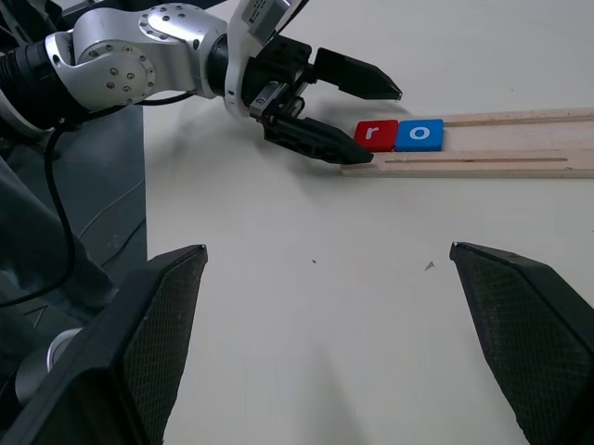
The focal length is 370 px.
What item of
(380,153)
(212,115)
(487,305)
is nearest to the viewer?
(487,305)

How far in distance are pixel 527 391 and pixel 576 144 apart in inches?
9.03

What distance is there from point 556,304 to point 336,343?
14.4cm

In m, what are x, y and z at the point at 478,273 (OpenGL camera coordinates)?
(0.046, -0.013, -0.091)

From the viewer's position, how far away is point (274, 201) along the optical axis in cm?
27.8

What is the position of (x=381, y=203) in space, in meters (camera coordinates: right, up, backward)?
(0.061, 0.013, -0.250)

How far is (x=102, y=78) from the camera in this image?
0.272 meters

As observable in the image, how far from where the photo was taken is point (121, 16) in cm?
27.3

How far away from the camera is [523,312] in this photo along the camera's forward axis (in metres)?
0.072

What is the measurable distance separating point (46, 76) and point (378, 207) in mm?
262

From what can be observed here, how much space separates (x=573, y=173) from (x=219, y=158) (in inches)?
10.40

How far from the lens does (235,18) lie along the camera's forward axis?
23.7cm

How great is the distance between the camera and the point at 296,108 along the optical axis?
281 millimetres

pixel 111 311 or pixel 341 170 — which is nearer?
pixel 111 311

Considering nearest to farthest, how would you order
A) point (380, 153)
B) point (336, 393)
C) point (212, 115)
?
point (336, 393), point (380, 153), point (212, 115)

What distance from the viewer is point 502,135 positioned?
0.255m

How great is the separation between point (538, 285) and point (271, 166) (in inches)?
9.85

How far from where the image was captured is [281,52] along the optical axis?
273 mm

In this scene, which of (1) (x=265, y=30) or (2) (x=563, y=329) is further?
(1) (x=265, y=30)

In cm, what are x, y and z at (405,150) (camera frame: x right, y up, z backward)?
(8.1, 5.2, -26.2)

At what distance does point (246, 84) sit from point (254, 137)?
0.073 metres

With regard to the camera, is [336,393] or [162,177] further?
[162,177]

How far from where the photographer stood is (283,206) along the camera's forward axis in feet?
0.894
